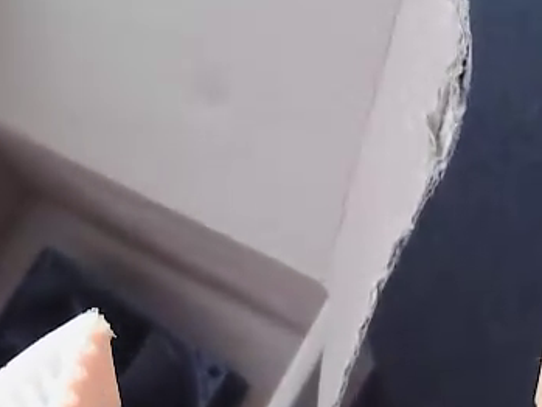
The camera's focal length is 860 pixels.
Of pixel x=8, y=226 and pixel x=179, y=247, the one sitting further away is pixel x=8, y=226.
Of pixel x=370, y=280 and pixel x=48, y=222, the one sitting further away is pixel x=48, y=222.
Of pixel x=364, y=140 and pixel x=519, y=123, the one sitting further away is pixel x=519, y=123.
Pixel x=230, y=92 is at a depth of 9.3 inches.
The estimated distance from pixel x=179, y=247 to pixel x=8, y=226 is 3.9 inches.
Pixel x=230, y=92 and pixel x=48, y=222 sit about 6.3 inches from each other.
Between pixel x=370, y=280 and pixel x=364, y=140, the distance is 2.7 inches.
